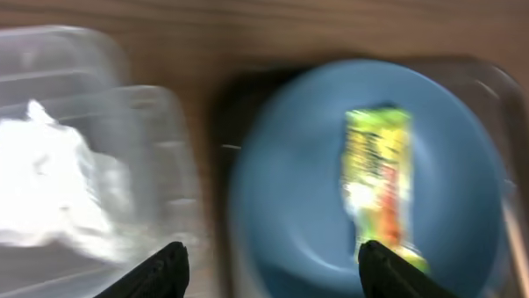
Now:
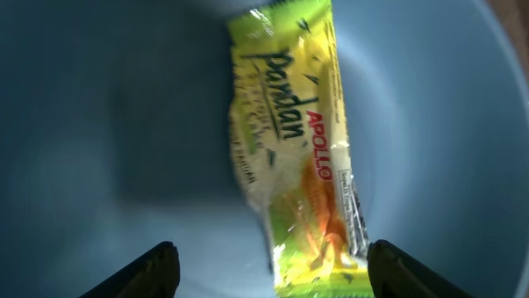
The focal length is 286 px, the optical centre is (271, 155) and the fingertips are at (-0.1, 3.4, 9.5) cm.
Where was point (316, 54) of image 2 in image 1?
[400, 139]
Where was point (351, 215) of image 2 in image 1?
[404, 227]
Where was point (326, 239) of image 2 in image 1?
[387, 238]
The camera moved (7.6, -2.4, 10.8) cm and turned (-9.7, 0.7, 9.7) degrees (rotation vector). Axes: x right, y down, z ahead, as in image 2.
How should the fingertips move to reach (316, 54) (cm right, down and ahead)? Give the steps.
In image 1: (400, 139)
Lens distortion: small
Corrected for the turn = (400, 139) rotated by (9.7, -0.7, -9.7) degrees = (391, 68)
Parallax in x = 391 - 316 = 75 px
Pixels from centre = 391 - 271 = 120 px
Depth = (focal length · move right - pixels from centre · move ahead) / parallax = (286 · 7.6 - 120 · 10.8) / 75 = (2173.6 - 1296) / 75 = 877.6 / 75 = 11.7 cm
Right of the camera = (x - centre x) · depth / focal length = (316 - 271) · 11.7 / 286 = 1.8 cm
Down from the camera = (y - centre y) · depth / focal length = (54 - 155) · 11.7 / 286 = -4.1 cm
Offset = (right, down, depth) - fingertips = (1.8, -4.1, 11.7) - (-0.1, 3.4, 9.5) = (1.9, -7.5, 2.2) cm
Is that point where the fingertips would close? no
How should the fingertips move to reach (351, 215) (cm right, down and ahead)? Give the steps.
In image 1: (404, 227)
Lens distortion: small
Corrected for the turn = (404, 227) rotated by (9.7, -0.7, -9.7) degrees = (403, 155)
Parallax in y = 155 - 215 = -60 px
Pixels from centre = 155 - 155 = 0 px
Depth = (focal length · move down - pixels from centre · move ahead) / parallax = (286 · (-2.4) - 0 · 10.8) / (-60) = (-686.4 - 0) / (-60) = -686.4 / (-60) = 11.4 cm
Right of the camera = (x - centre x) · depth / focal length = (351 - 271) · 11.4 / 286 = 3.2 cm
Down from the camera = (y - centre y) · depth / focal length = (215 - 155) · 11.4 / 286 = 2.4 cm
Offset = (right, down, depth) - fingertips = (3.2, 2.4, 11.4) - (-0.1, 3.4, 9.5) = (3.3, -1.0, 1.9) cm
Is that point where the fingertips would close? no
